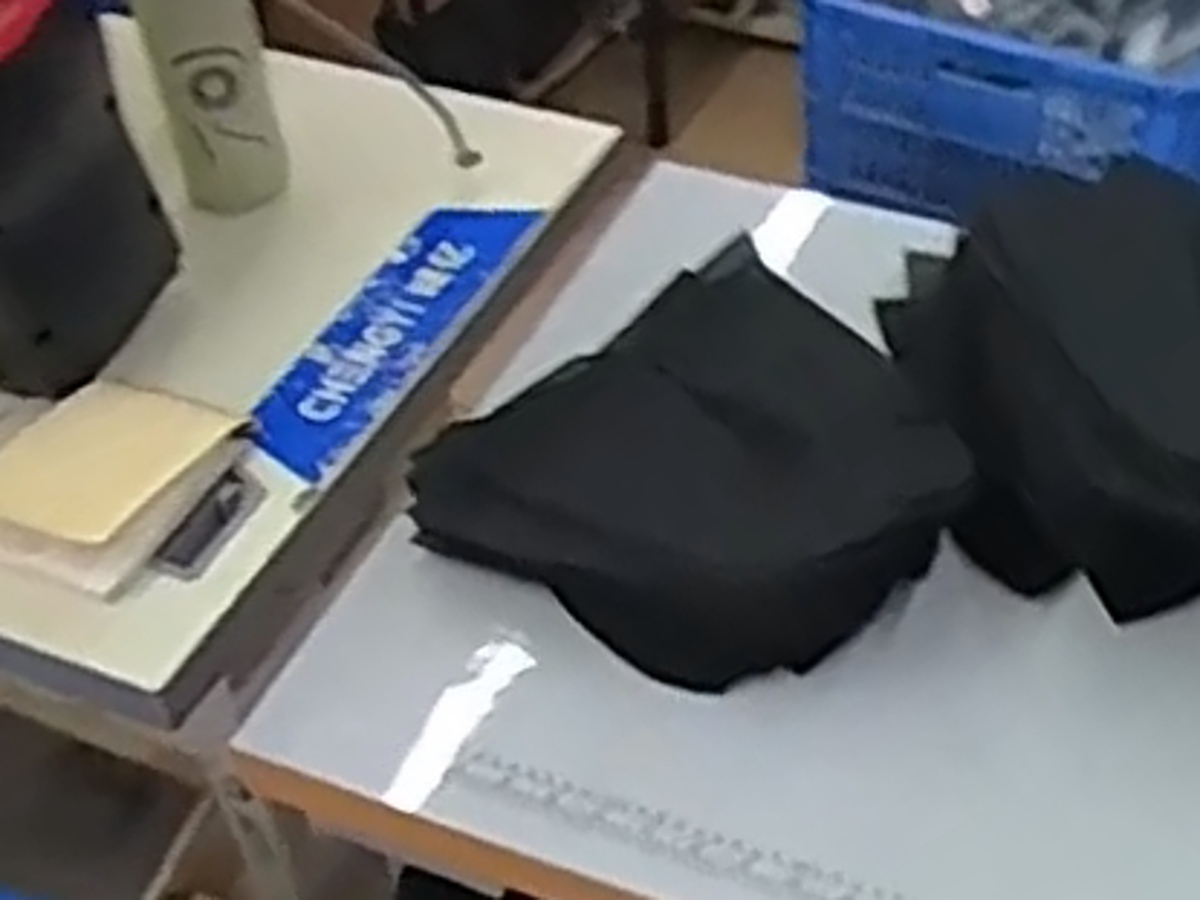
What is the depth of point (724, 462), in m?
0.938
